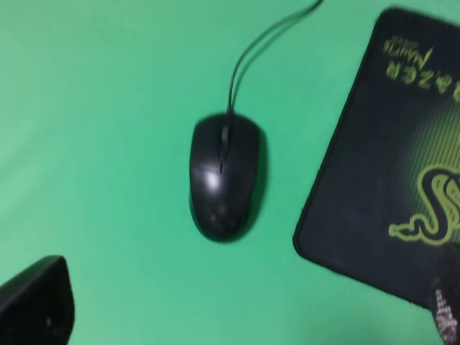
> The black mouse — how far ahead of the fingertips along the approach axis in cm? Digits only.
23.6
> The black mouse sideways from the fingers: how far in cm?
left by 0.8
